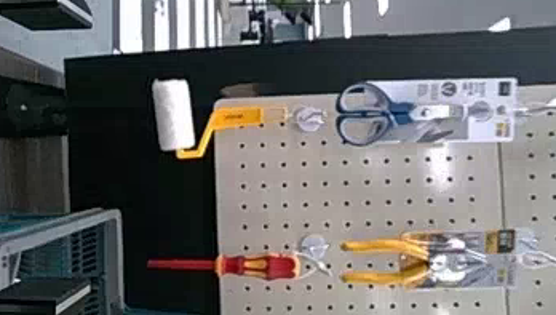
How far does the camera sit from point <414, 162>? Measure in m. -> 0.49 meters
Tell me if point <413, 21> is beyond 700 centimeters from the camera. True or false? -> False
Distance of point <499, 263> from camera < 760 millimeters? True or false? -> True
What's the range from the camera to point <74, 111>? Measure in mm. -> 552 millimeters
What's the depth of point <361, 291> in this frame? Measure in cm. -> 49 centimeters
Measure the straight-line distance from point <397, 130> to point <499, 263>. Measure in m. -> 0.19 meters
